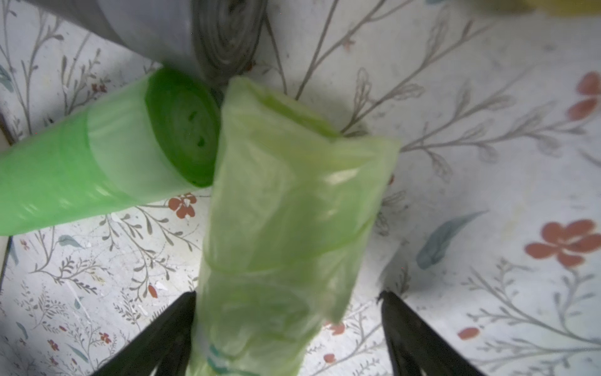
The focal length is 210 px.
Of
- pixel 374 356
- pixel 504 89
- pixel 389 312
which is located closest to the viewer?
pixel 504 89

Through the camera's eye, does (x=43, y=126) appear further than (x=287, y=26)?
Yes

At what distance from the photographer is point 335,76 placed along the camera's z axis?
3.09 inches

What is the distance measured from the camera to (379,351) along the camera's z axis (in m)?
0.113

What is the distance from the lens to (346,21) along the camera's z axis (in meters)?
0.072

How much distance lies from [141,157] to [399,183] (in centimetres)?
9.4

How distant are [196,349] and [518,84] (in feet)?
0.448

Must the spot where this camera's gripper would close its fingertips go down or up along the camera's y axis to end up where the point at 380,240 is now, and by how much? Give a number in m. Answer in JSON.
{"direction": "up", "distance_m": 0.028}

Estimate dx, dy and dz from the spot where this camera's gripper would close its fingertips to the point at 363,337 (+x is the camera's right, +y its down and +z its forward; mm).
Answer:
(38, 26, 18)

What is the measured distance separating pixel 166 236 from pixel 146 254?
26mm

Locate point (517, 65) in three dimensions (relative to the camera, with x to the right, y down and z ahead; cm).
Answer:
(7.0, -3.4, 6.4)

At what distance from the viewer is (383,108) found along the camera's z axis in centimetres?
7.7

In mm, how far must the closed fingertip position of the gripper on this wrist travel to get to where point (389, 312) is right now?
42

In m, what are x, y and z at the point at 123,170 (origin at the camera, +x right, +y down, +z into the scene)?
(-0.058, -0.004, 0.073)

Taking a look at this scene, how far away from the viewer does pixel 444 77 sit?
0.070m

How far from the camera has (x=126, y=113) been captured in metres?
0.066

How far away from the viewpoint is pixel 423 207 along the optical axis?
0.084 meters

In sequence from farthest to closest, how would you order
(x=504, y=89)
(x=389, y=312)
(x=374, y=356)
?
1. (x=374, y=356)
2. (x=389, y=312)
3. (x=504, y=89)

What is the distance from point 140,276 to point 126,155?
0.389 feet

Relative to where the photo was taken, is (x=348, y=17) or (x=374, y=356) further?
(x=374, y=356)

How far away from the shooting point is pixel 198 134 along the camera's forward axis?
7.9 centimetres

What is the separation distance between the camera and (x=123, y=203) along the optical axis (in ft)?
0.284

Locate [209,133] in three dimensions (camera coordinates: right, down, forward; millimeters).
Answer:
(-32, -19, 84)

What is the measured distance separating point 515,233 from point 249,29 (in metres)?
0.119

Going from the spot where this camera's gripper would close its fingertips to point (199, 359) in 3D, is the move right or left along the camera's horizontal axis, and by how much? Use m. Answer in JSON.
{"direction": "left", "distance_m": 0.034}

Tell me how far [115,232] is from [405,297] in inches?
7.04

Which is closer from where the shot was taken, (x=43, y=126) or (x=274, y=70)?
(x=274, y=70)
